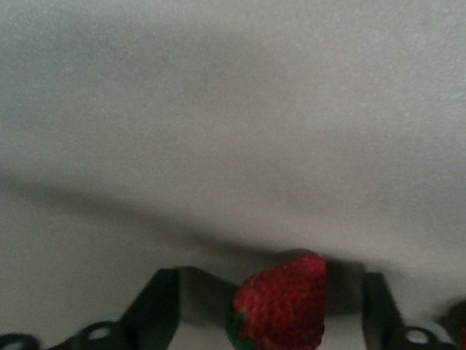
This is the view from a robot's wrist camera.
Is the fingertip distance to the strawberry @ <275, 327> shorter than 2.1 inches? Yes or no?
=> Yes.
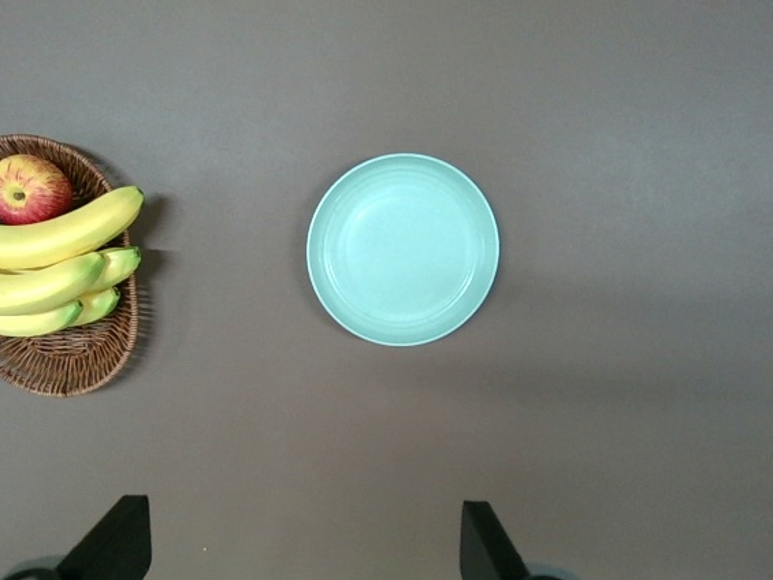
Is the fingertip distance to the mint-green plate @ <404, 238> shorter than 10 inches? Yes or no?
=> No.
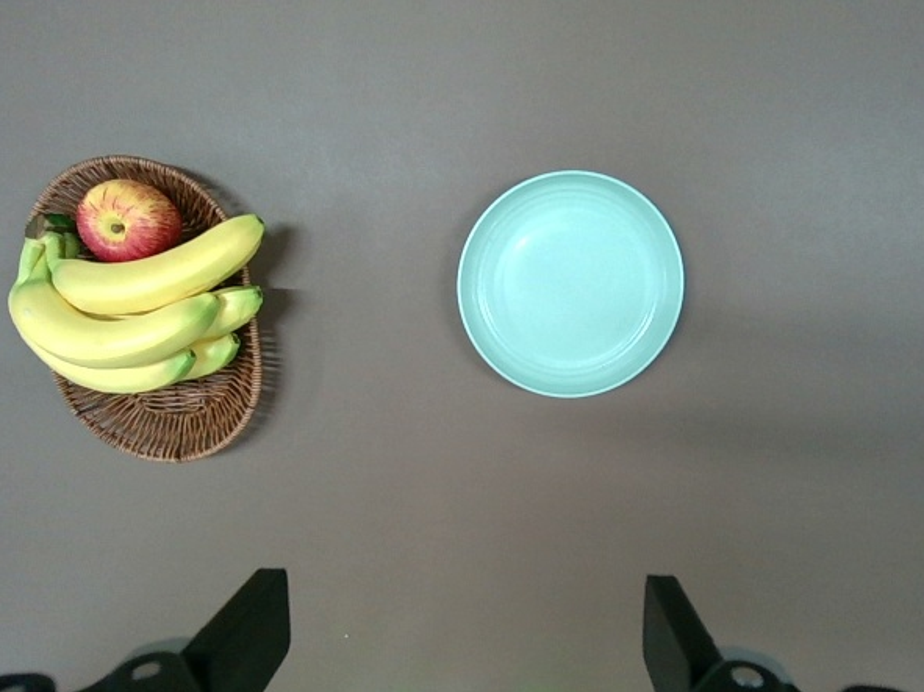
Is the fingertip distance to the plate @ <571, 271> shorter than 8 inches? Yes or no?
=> No.
